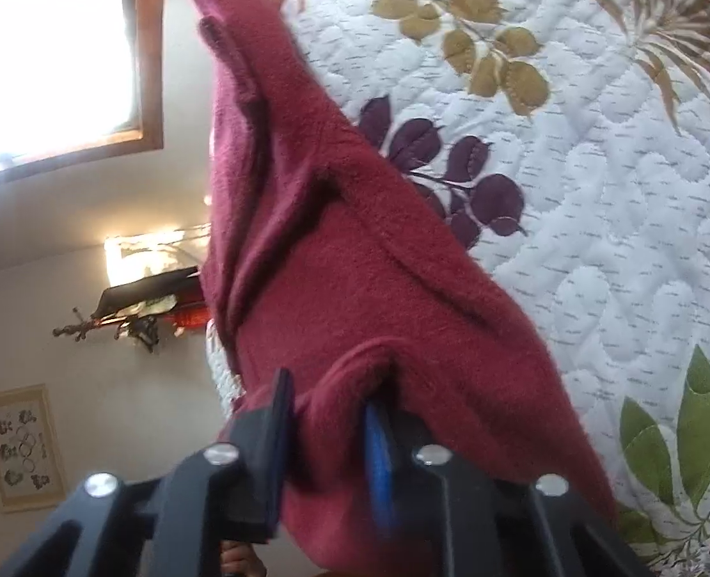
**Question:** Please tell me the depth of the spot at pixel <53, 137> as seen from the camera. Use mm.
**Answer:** 1927

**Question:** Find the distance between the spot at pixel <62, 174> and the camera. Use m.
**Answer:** 2.184

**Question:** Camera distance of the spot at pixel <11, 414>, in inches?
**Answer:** 74.7

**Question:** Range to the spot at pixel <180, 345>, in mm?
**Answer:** 2741

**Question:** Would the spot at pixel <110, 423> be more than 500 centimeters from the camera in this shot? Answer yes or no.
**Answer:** No.

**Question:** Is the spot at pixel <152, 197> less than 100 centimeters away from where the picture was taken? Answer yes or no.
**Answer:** No.

